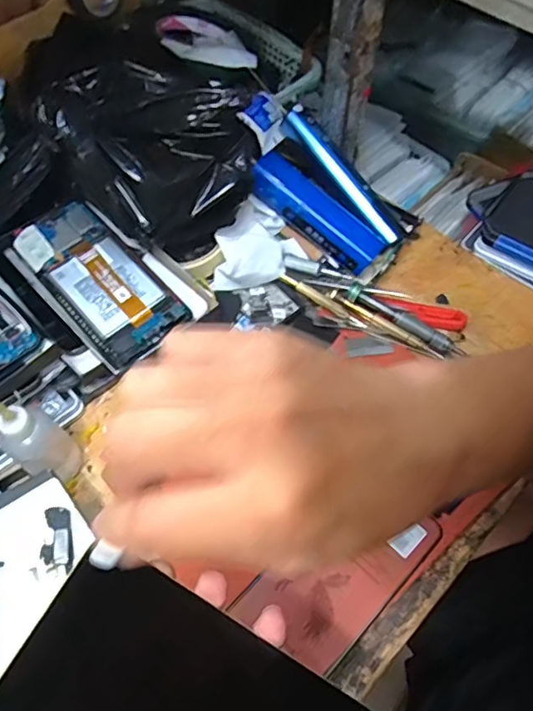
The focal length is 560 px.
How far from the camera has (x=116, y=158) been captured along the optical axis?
0.40m

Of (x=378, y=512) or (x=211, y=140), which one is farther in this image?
(x=211, y=140)

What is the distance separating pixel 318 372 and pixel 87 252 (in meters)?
0.31

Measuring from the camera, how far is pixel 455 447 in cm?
21.9

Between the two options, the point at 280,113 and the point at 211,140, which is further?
the point at 280,113

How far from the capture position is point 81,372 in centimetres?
43.6

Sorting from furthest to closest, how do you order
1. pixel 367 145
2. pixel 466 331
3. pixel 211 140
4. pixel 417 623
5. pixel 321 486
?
1. pixel 367 145
2. pixel 466 331
3. pixel 211 140
4. pixel 417 623
5. pixel 321 486

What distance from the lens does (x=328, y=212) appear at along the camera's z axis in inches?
19.23

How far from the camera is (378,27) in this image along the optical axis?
0.44m

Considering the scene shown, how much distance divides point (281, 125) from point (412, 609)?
414 mm

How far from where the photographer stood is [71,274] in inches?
17.49

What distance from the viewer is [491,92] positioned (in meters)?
0.80

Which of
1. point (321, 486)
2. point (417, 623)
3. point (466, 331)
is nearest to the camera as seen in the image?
point (321, 486)

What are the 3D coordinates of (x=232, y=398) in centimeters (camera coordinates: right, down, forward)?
(-1.1, 1.5, 18.9)

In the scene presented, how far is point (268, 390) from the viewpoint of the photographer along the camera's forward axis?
0.19 metres

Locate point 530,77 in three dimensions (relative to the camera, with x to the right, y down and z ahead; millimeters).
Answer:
(350, -368, 762)

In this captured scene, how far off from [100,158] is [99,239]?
0.250 feet

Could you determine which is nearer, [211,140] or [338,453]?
[338,453]

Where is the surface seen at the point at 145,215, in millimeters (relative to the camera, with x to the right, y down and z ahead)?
(-91, -105, 425)

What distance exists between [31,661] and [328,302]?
1.121 feet

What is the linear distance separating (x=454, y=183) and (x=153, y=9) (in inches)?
15.10

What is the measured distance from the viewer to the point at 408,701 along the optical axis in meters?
0.53

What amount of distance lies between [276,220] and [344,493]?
1.201 ft
